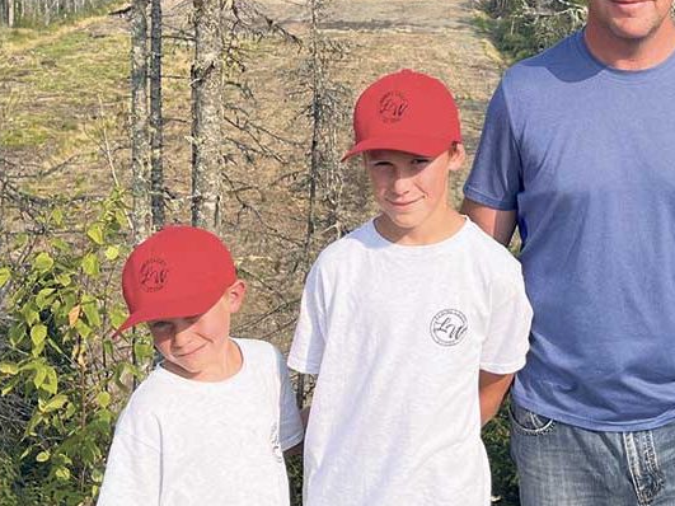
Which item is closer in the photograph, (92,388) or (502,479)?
(92,388)

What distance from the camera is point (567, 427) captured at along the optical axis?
2.78 meters

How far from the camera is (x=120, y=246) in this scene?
5.51 m

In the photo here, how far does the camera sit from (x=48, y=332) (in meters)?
5.31

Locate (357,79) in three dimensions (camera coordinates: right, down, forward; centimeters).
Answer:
(93, -779, 5242)

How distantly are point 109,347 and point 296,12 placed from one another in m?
74.0

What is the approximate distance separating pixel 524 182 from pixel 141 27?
18959 mm

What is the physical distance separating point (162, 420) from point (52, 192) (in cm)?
3760

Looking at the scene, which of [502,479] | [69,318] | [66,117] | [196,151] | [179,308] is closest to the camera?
[179,308]

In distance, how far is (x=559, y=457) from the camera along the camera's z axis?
9.20 feet

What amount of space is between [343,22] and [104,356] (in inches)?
2830

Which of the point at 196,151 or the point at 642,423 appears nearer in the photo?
the point at 642,423

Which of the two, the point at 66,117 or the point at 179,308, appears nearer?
the point at 179,308

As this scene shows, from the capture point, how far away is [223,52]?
15.8 meters

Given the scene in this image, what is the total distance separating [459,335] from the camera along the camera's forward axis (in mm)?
2650

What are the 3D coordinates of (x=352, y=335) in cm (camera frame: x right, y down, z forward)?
(4, 18, 268)

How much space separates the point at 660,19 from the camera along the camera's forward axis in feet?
8.67

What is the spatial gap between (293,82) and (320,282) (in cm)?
4898

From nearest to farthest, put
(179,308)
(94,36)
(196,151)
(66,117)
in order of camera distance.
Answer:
(179,308), (196,151), (66,117), (94,36)

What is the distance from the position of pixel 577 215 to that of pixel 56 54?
68.9 metres

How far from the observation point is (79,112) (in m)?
51.1

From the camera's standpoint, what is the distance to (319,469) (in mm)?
2745

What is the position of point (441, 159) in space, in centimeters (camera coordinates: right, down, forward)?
(24, -21, 265)
